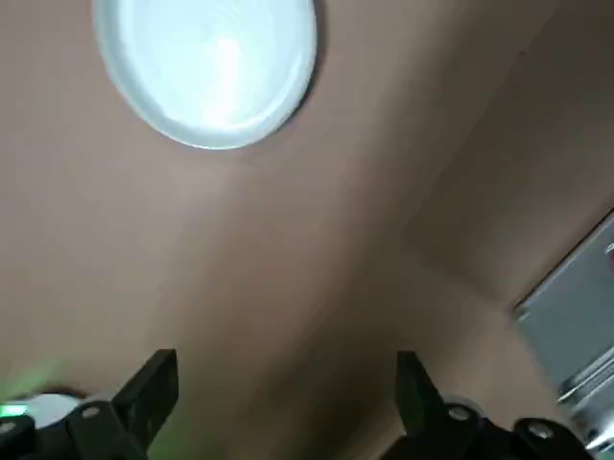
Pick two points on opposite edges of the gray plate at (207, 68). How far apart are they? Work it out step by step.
Physical span ~ 18.3 cm
Edges: (109, 74), (314, 74)
Apparent span = 314 - 109 = 205 px
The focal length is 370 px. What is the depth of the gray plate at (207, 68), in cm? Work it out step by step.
Distance from the camera = focal length * physical span / apparent span = 370 * 18.3 / 205 = 33.0 cm
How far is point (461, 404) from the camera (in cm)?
9.7
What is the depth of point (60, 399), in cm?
53.5
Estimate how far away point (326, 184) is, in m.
0.364
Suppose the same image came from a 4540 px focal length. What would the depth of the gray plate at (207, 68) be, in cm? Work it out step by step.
Distance from the camera = focal length * physical span / apparent span = 4540 * 18.3 / 205 = 405.3 cm
